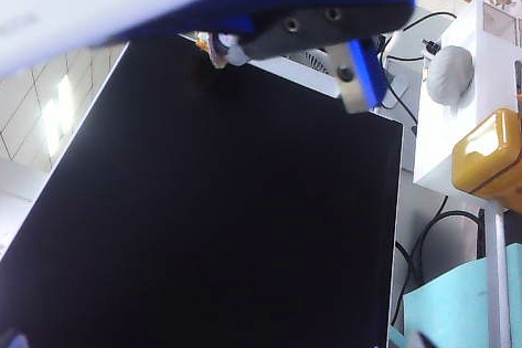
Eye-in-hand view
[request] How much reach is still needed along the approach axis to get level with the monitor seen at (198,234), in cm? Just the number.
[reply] 26.6
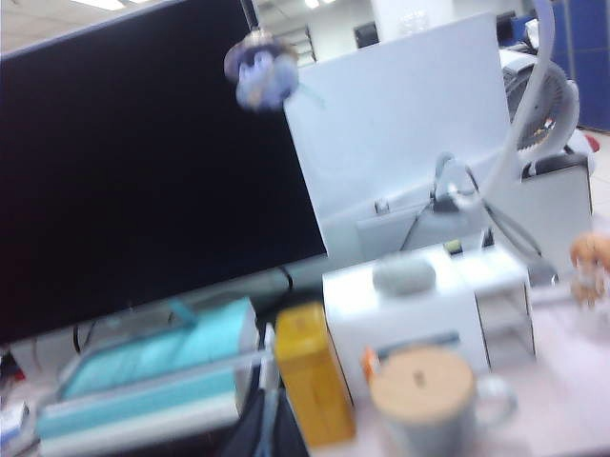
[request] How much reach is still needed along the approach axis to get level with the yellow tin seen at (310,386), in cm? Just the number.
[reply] 24.7
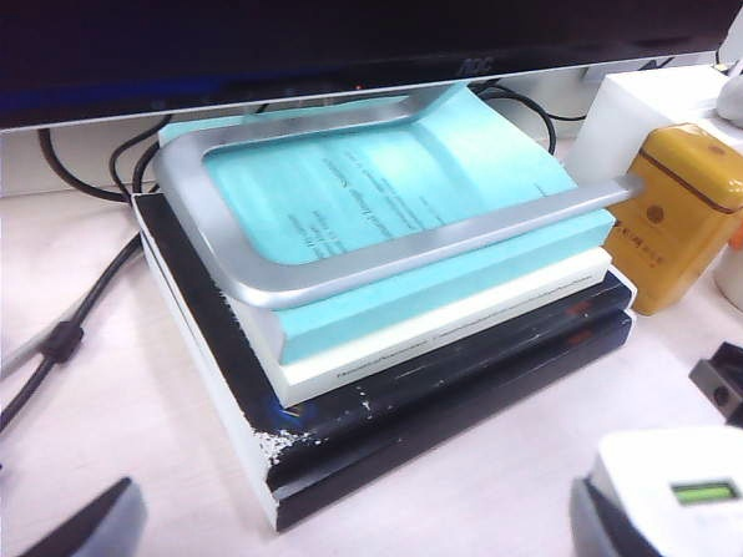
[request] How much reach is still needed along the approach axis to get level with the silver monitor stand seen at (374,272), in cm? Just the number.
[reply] 18.9
